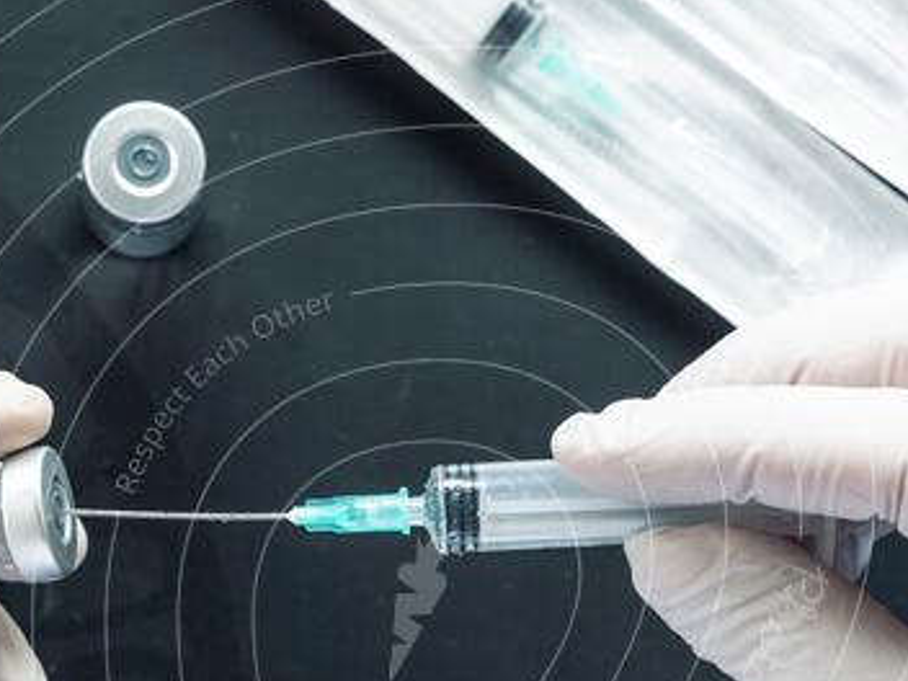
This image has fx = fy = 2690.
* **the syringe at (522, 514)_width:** 1.3 centimetres.
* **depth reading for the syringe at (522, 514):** 42.1 centimetres.
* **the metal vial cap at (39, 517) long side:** 2.0 centimetres.
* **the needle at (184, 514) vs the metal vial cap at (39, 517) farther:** The needle.
